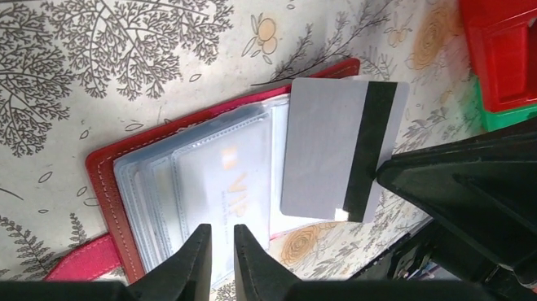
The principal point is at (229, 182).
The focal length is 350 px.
**Estimate the camera-relative 3D coordinates of the grey credit card. Units: meters. Axes: x right, y down, z forward.**
(0.057, -0.035, 0.171)

